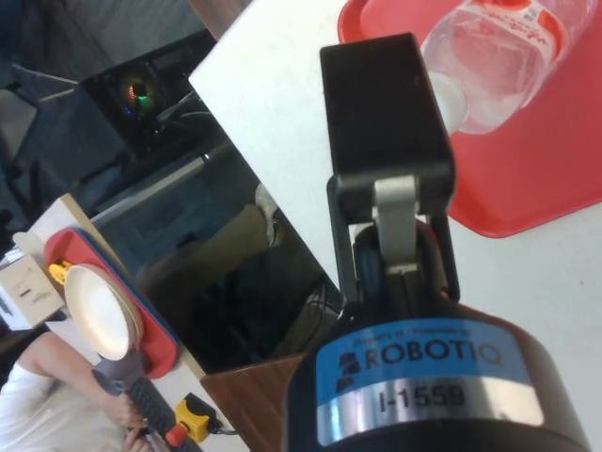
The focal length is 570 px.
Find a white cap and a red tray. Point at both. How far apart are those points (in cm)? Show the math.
White cap: pixel (452, 99), depth: about 27.2 cm
Red tray: pixel (530, 173), depth: about 50.5 cm
Difference across the image: about 12.8 cm
Depth difference = 50.5 - 27.2 = 23.3 cm
Total distance = sqrt(difference across the image^2 + depth difference^2) = sqrt(12.8^2 + 23.3^2) = 26.6 cm
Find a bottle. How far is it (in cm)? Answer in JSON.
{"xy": [492, 52], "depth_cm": 30.1}
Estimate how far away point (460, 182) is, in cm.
54.3
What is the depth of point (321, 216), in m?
0.685
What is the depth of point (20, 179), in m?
2.780
